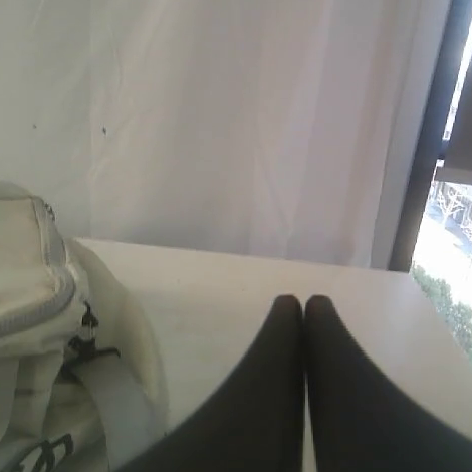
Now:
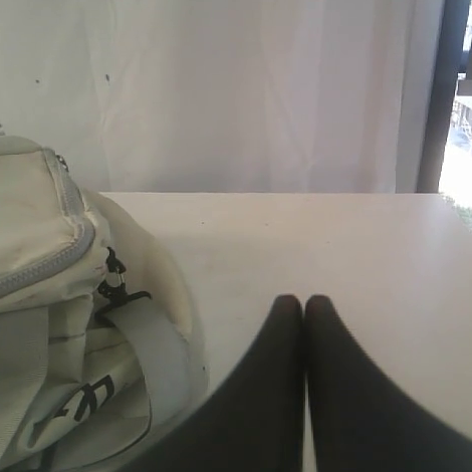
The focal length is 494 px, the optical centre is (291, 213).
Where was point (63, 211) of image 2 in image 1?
[45, 261]
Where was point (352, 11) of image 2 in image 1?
[342, 94]
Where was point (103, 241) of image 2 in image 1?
[82, 296]
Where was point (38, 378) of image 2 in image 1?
[0, 431]
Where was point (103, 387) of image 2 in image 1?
[63, 445]
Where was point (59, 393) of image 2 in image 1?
[18, 448]
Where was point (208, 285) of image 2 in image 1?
[177, 345]
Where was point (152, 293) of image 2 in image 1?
[120, 350]
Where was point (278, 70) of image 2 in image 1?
[268, 139]
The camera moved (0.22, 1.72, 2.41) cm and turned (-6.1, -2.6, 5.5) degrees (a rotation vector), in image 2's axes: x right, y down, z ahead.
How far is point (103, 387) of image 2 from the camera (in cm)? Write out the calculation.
Same point in image 1: (63, 445)
Lens distortion: small
Without the rotation = (63, 445) rotated by (6.1, 2.6, -5.5) degrees = (118, 398)
Disparity in x = 118 - 103 = 15 px
Pixels from centre = 118 - 291 = -173 px
Depth = (focal length * move right - pixels from centre * move ahead) / disparity = (494 * 0.22 - (-173) * 2.41) / 15 = (108.68 - (-416.93)) / 15 = 525.61 / 15 = 35.0 cm
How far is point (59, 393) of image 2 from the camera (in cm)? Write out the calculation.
Same point in image 1: (18, 448)
Lens distortion: small
Without the rotation = (18, 448) rotated by (6.1, 2.6, -5.5) degrees = (77, 404)
Disparity in x = 77 - 59 = 18 px
Pixels from centre = 77 - 291 = -214 px
Depth = (focal length * move right - pixels from centre * move ahead) / disparity = (494 * 0.22 - (-214) * 2.41) / 18 = (108.68 - (-515.74)) / 18 = 624.42 / 18 = 34.7 cm
